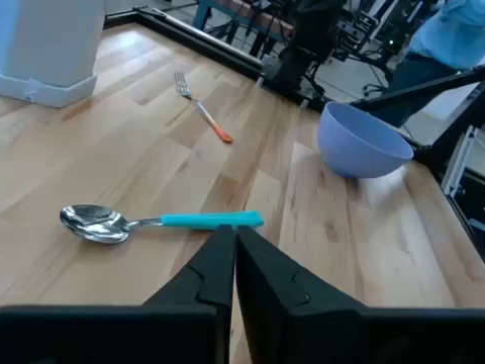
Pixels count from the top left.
Which direction, left or right, aligns the end effector with the spoon at [157, 221]? left
Along the tool's pointing axis, how far past the tip is the spoon at [157, 221]? 16.3 centimeters
